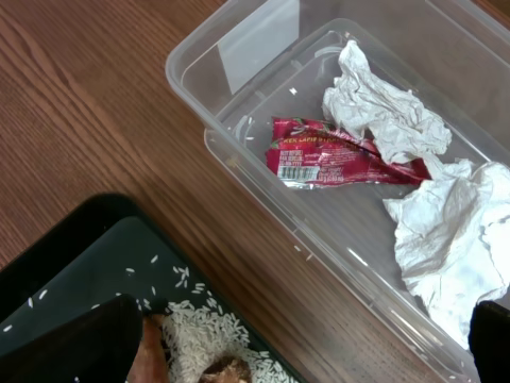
<question>Guess how far the red wrapper at <337, 165> is from the lens. Give it in cm.</question>
<answer>28.1</answer>
<question>Approach-axis distance from fingertips to the black tray at <62, 265>, please. Give it in cm.</question>
<answer>14.0</answer>
<question>What's the lateral misalignment of the black tray at <62, 265> relative to the jaws? Give it in cm. Use signs: + is right.</question>
<answer>-18.8</answer>
<question>Tell me which way, left or right, the TCP should go for the red wrapper at <337, 165>.</question>
<answer>right</answer>
